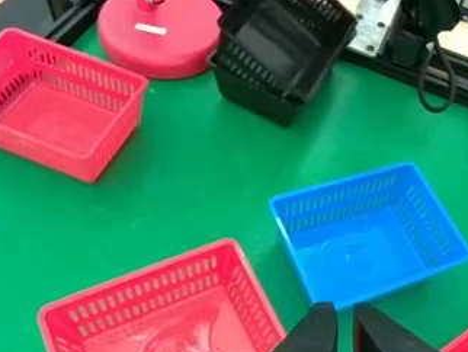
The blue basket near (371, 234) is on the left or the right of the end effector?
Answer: right
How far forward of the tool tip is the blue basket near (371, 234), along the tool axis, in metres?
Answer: 0.346 metres
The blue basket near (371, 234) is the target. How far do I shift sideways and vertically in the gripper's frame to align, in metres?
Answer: 0.057 metres to the right, 0.098 metres down
